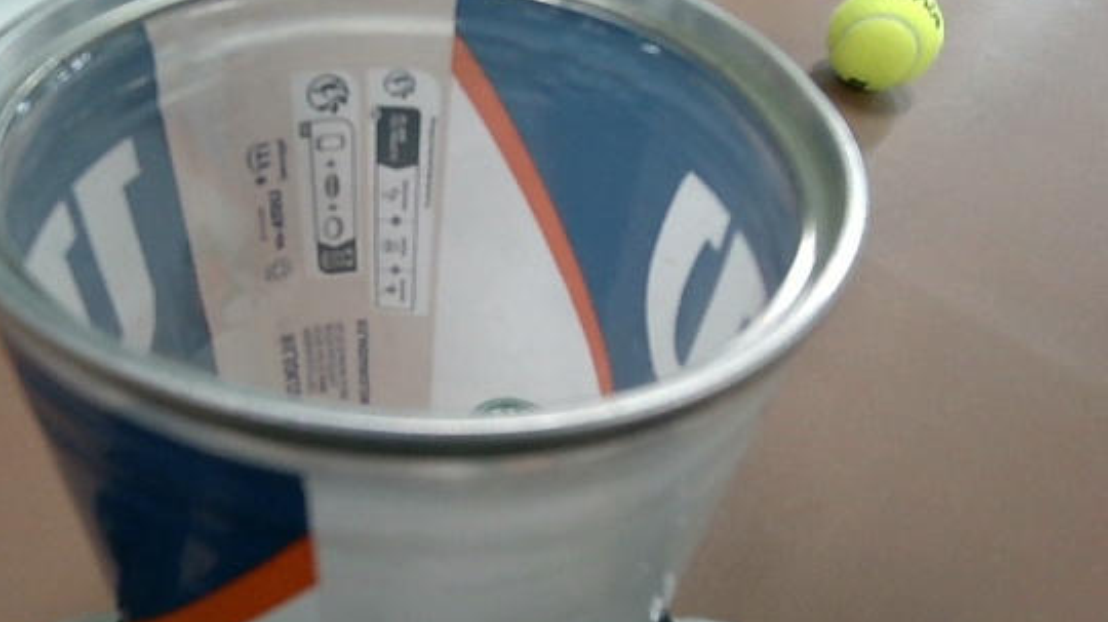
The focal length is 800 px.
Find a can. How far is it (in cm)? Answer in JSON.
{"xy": [403, 261], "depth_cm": 15.5}
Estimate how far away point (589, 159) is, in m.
0.135
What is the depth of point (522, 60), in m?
0.133
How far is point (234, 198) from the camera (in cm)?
13.5
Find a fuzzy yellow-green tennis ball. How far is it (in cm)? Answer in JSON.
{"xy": [887, 31], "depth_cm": 48.6}
